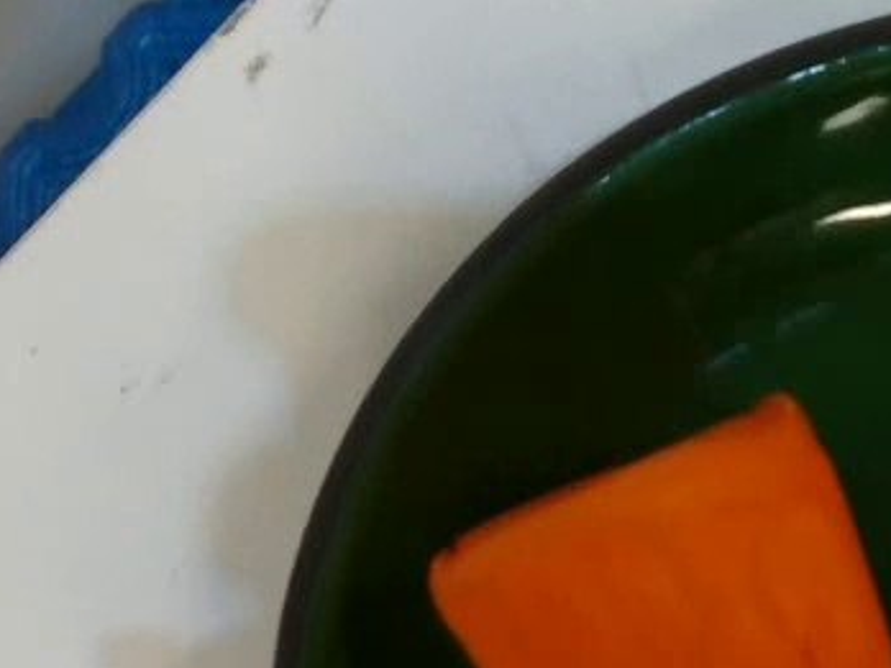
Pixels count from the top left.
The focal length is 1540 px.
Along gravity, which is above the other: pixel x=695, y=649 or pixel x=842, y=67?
pixel x=695, y=649
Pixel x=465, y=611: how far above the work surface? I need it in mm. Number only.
50
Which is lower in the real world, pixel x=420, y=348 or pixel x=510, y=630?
pixel x=420, y=348
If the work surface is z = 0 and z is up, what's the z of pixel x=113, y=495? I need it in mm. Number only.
0
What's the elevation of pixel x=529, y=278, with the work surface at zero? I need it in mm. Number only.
26
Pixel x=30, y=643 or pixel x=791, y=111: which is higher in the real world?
pixel x=791, y=111
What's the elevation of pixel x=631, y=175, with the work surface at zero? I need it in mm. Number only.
29
